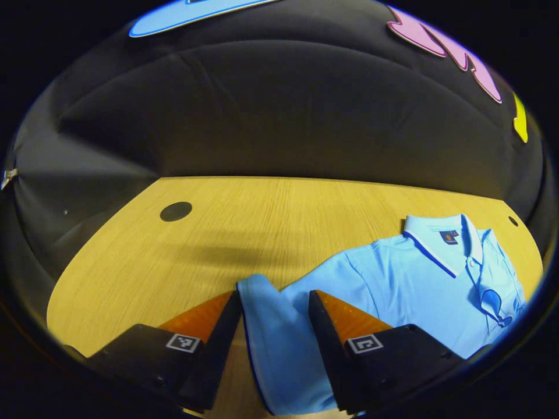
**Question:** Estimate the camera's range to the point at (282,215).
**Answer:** 234 mm

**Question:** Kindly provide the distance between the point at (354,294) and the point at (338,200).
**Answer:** 156 mm

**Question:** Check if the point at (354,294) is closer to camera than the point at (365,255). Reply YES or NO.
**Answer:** YES

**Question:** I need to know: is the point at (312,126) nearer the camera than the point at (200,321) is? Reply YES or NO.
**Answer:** NO

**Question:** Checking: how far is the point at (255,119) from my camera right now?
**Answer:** 227 mm

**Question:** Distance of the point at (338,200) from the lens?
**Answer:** 261 mm

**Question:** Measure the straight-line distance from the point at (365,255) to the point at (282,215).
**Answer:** 115 mm

